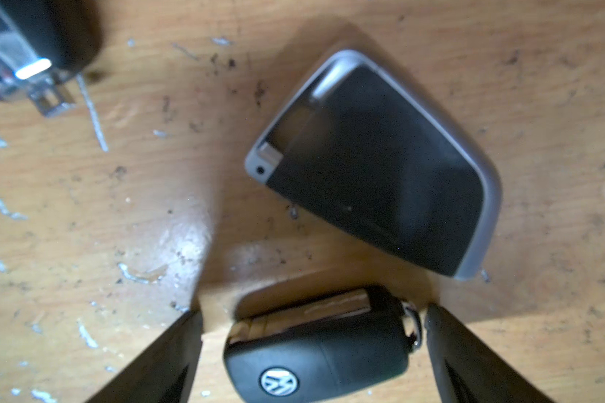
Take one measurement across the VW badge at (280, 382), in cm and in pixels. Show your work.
Real span ≈ 1.4 cm
Edges: (259, 382), (298, 382)
Apparent span = 298 − 259 = 39 px
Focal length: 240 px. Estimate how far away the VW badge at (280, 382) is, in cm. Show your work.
Distance = focal length × real span ÷ apparent span = 240 × 1.4 ÷ 39 = 8.6 cm
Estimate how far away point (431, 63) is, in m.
0.066
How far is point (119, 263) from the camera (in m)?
0.086
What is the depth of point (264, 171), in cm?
6.3
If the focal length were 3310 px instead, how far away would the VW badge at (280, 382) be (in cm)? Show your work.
Distance = focal length × real span ÷ apparent span = 3310 × 1.4 ÷ 39 = 118.8 cm
